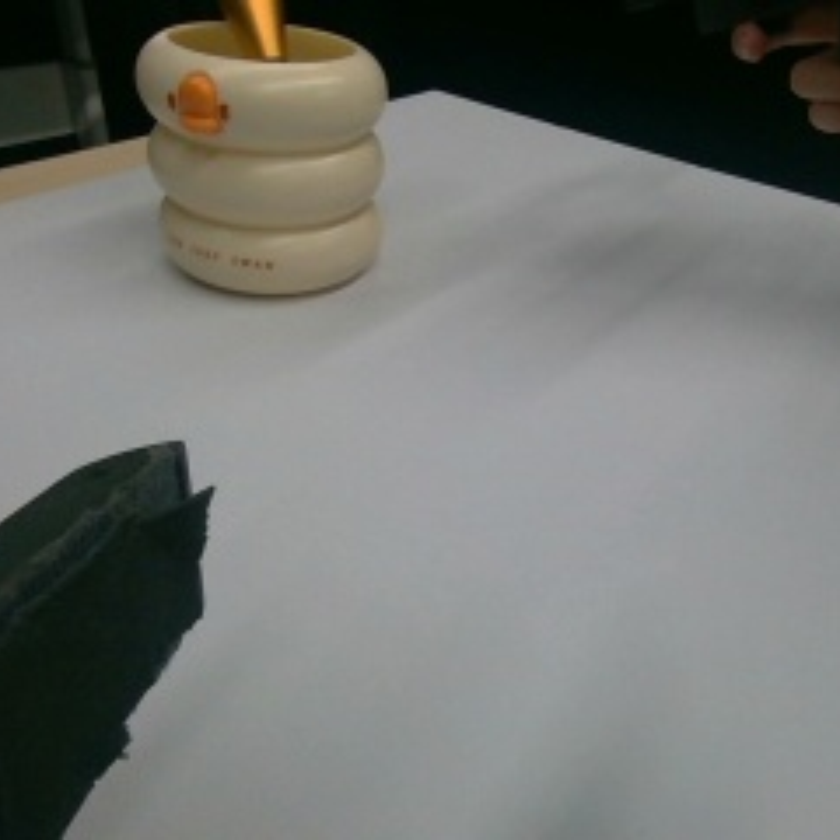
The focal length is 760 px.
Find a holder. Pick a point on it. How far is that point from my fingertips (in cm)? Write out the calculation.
Where the fingertips would meet: at (569, 463), depth: about 11.2 cm
Holder: at (264, 155), depth: about 30.4 cm
Forward = object depth - fingertip depth = 30.4 - 11.2 = 19.2 cm
Right of the fingertips: about -10.4 cm
Down from the fingertips: about -11.3 cm
Distance = sqrt(forward^2 + right^2 + down^2) = sqrt(19.2^2 + (-10.4)^2 + (-11.3)^2) = 24.6 cm
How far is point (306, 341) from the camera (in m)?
0.319
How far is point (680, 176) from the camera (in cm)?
56.0
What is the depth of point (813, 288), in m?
0.427
